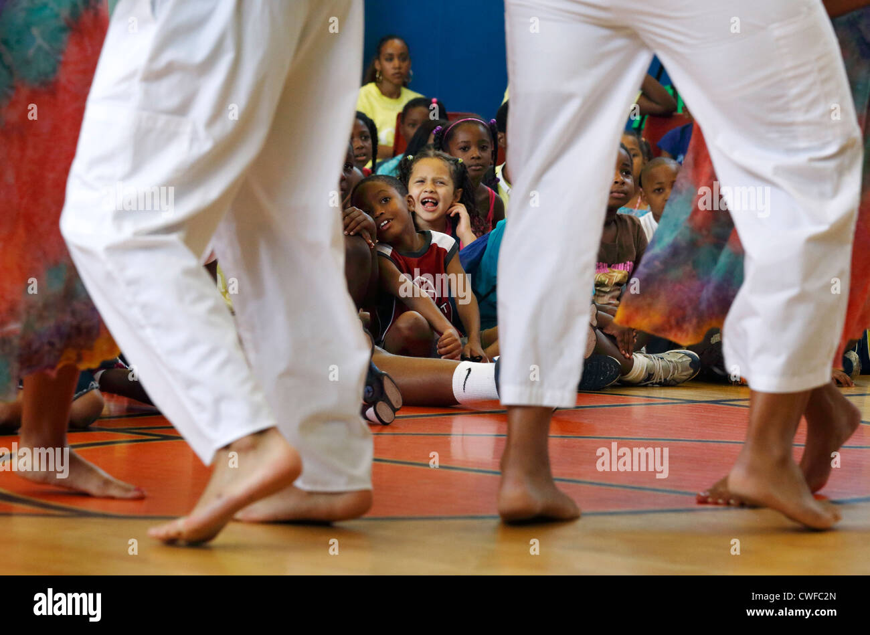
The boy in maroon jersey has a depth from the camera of 4.5 m.
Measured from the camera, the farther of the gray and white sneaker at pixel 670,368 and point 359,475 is the gray and white sneaker at pixel 670,368.
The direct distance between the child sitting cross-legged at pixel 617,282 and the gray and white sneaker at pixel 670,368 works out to 0.3 m.
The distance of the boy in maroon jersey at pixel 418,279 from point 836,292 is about 1.8 m.
